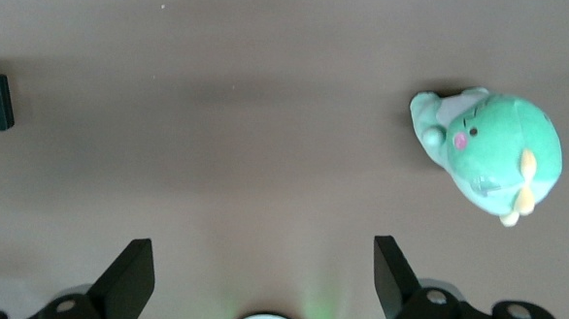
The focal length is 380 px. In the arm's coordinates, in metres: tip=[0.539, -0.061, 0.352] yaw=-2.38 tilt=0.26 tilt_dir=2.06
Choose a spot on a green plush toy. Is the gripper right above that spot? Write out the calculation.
Green plush toy: pixel (496, 143)
Where the gripper would land: (297, 56)
Error right in the picture ≈ 0.193 m
Error up in the picture ≈ -0.044 m
Picture right, in the arm's axes = (cos(yaw), sin(yaw)) = (cos(-2.38), sin(-2.38)) = (-0.724, -0.690)
Picture up, in the arm's axes = (-sin(yaw), cos(yaw)) = (0.690, -0.724)
Move = error right × picture right + error up × picture up = 0.193 × (-0.724, -0.690) + (-0.044) × (0.690, -0.724) = (-0.170, -0.101) m
Target = tip + move = (0.539, -0.061) + (-0.170, -0.101) = (0.369, -0.162) m
Length of the move = √((-0.170)² + (-0.101)²) = 0.198 m
Lined up (within 0.02 m)? 0.198 ≥ 0.02, so no
